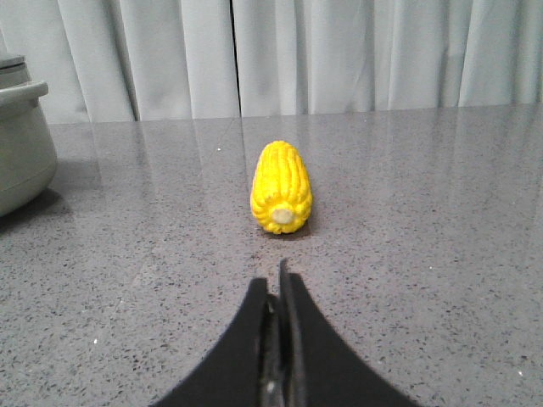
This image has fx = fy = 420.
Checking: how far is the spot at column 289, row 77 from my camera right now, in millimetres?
roughly 741 mm
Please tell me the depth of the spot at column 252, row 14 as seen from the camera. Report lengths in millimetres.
roughly 697 mm
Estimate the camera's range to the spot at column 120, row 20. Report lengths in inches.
roughly 28.4 in
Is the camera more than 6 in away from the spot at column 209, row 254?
yes
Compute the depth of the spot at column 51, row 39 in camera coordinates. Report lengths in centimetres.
roughly 72.8 cm
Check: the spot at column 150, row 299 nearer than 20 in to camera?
yes
